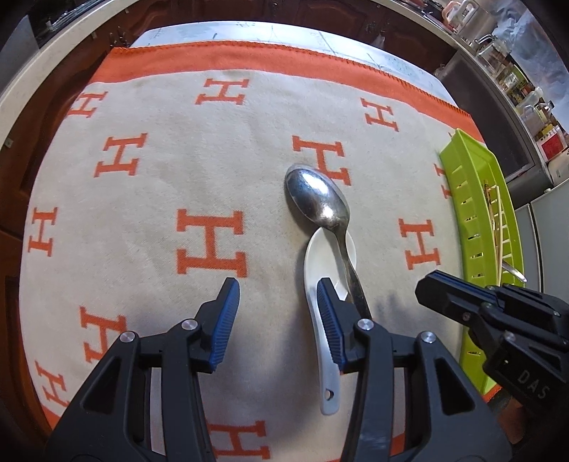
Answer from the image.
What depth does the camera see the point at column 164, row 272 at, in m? 0.121
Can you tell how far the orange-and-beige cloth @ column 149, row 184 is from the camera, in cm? 13.6
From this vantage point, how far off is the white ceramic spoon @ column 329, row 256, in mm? 137
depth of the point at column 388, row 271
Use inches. 5.8
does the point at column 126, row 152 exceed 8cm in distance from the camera yes
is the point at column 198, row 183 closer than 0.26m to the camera yes
